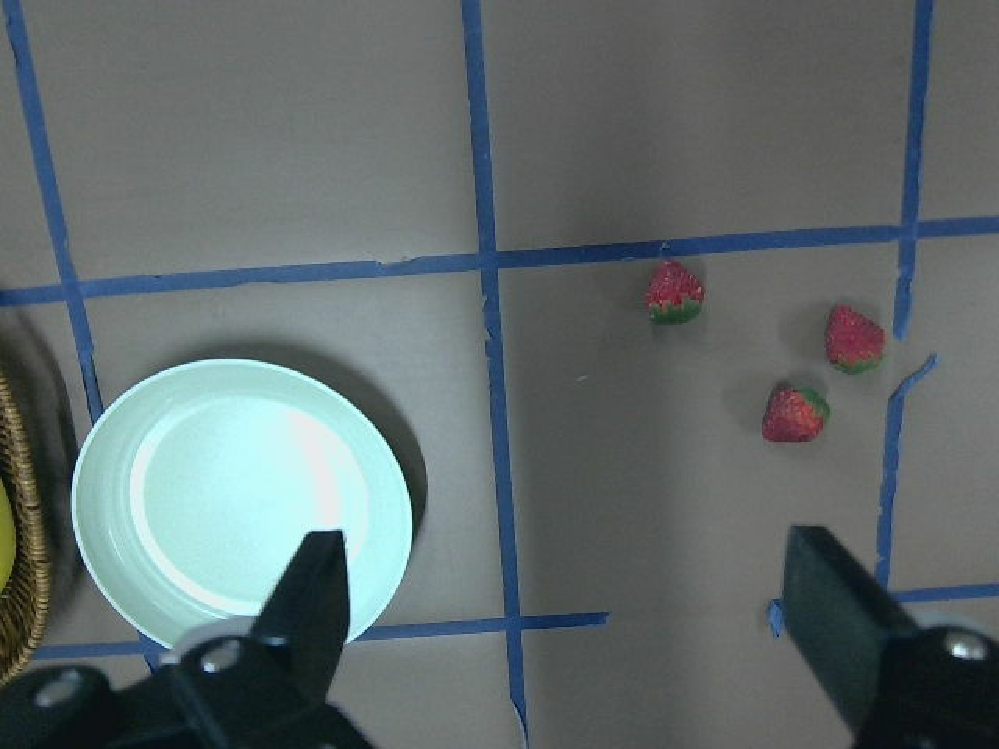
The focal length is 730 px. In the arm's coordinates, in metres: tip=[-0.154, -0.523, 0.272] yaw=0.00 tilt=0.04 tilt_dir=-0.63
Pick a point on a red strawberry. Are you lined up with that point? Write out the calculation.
Red strawberry: at (675, 295)
Where the gripper would land: (528, 333)
Error right in the image ≈ 0.077 m
Error up in the image ≈ 0.024 m
Image right, in the arm's axes = (cos(yaw), sin(yaw)) = (cos(0.00), sin(0.00)) = (1.000, 0.000)
Image up, in the arm's axes = (-sin(yaw), cos(yaw)) = (0.000, 1.000)
Move = error right × image right + error up × image up = 0.077 × (1.000, 0.000) + 0.024 × (0.000, 1.000) = (0.077, 0.024) m
New position = tip + move = (-0.154, -0.523) + (0.077, 0.024) = (-0.077, -0.499) m
Distance to move = √(0.077² + 0.024²) = 0.081 m
Lined up (within 0.02 m)? 0.081 ≥ 0.02, so no
